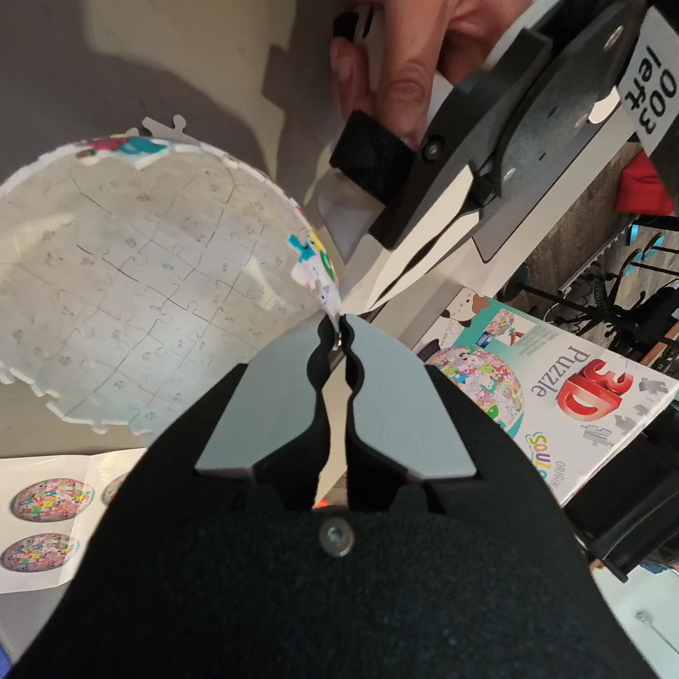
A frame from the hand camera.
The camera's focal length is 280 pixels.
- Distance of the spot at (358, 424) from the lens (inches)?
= 2.9
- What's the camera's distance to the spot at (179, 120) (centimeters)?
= 14.4
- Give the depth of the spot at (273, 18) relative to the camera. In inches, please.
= 5.7
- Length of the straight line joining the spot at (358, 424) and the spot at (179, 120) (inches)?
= 6.8
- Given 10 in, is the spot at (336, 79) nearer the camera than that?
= Yes
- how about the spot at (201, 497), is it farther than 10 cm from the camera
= No
